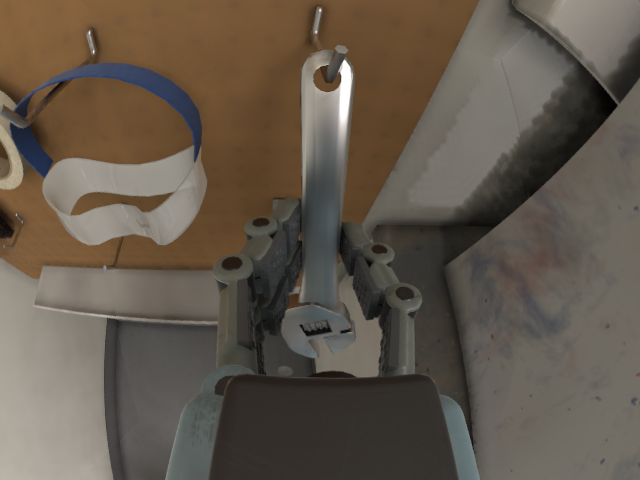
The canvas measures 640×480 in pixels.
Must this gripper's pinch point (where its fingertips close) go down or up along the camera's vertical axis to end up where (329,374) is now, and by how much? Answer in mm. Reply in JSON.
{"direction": "down", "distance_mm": 19}

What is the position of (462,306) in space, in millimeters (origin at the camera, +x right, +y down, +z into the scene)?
(205, 96, 338)

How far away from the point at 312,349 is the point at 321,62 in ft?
0.620

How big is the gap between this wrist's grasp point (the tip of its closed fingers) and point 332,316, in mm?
57

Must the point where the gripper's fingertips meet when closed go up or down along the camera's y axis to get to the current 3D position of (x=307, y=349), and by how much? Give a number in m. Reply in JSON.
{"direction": "down", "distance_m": 0.084}

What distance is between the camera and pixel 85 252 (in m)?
0.343

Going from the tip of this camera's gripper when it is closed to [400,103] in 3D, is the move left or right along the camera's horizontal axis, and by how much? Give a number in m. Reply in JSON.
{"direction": "right", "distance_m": 0.064}

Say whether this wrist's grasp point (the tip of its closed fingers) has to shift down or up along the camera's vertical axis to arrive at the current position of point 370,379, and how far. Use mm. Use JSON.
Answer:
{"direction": "down", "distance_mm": 19}

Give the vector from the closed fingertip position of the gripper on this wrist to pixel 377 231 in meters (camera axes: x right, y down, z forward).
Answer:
(0.089, -0.014, 0.260)

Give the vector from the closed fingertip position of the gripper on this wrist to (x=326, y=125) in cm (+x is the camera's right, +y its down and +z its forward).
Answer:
(0.2, -5.0, -3.9)

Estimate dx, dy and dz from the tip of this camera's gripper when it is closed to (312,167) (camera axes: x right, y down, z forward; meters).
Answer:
(-0.004, -0.034, -0.028)

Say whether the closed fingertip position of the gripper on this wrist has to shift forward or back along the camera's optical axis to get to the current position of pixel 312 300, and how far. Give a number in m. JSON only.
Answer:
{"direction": "forward", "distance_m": 0.021}

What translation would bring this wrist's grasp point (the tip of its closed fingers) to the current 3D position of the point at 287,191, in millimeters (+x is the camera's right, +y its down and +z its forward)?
(-35, -53, 135)

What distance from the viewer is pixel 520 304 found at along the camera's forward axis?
23.4cm

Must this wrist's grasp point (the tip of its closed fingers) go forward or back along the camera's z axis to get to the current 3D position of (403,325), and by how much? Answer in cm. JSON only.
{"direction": "back", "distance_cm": 5.8}

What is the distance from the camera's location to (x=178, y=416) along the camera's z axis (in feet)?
2.759

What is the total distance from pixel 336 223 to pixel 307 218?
0.015 meters

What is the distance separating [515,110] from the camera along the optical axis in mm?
212

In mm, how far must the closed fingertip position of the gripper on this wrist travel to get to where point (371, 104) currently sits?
124
